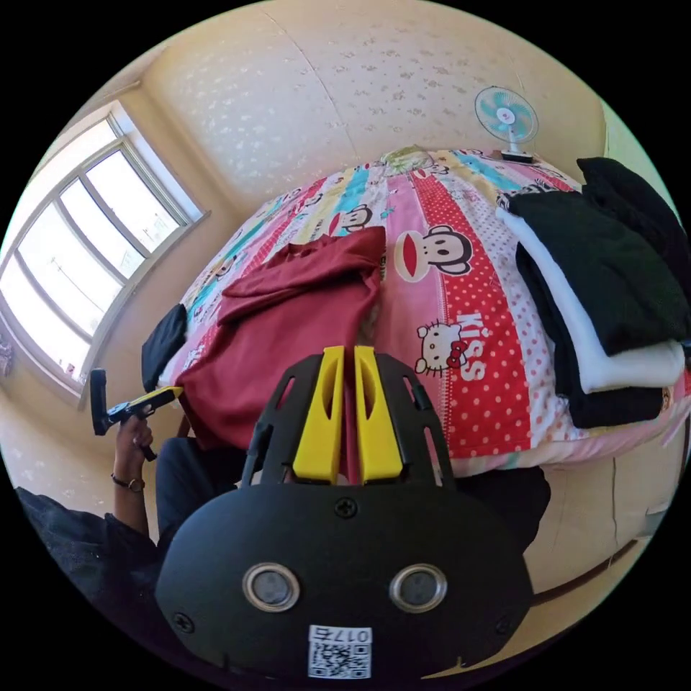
Question: The spot at pixel (x=481, y=371) and the spot at pixel (x=367, y=202): which one is nearer to the camera?
Answer: The spot at pixel (x=481, y=371)

Question: Which one is less deep in the scene, the spot at pixel (x=242, y=233) or the spot at pixel (x=219, y=203)?
Answer: The spot at pixel (x=242, y=233)

Question: Can you tell how far the spot at pixel (x=451, y=244) is from the camera?
Answer: 37.5 cm

Question: What's the z-distance of the spot at pixel (x=441, y=345) from the camera?
Answer: 26.4 cm

Question: From the spot at pixel (x=367, y=202), how far is the spot at pixel (x=441, y=345)?
Answer: 69.4 cm

Question: Please compute the straight-line distance between the spot at pixel (x=451, y=244) and the spot at pixel (x=219, y=203).
Answer: 213.0 cm

Question: Less than 60 cm between the lens and the spot at pixel (x=496, y=252)?
Answer: Yes

